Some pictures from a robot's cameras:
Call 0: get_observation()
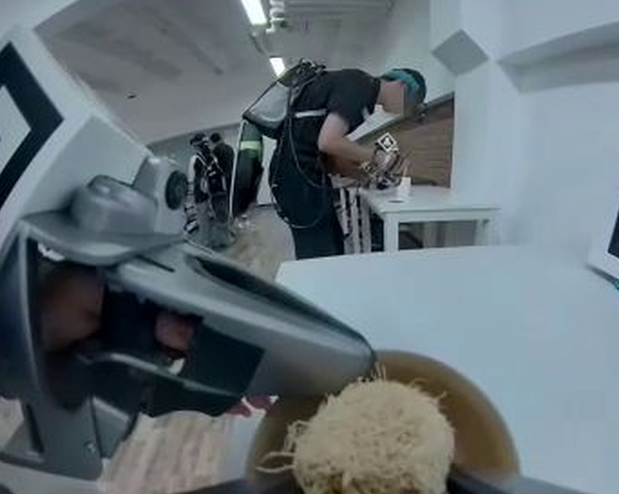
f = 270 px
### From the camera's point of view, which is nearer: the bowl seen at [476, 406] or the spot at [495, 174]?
the bowl seen at [476, 406]

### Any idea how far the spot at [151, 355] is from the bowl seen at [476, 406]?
136 mm

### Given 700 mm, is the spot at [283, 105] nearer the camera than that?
no

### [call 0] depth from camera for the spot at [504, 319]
287 mm

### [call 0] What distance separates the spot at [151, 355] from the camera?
89 mm

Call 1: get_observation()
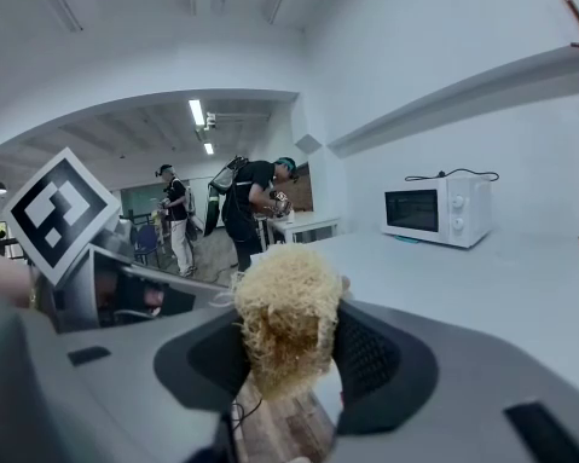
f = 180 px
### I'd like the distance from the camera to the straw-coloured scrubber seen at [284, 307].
91 mm

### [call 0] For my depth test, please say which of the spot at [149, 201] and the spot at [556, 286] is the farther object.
the spot at [556, 286]

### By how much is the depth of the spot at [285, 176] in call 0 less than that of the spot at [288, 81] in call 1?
379 mm

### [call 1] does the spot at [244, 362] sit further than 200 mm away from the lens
no

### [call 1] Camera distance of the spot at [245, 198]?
1438 mm

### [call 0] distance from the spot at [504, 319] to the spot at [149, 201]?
374 mm

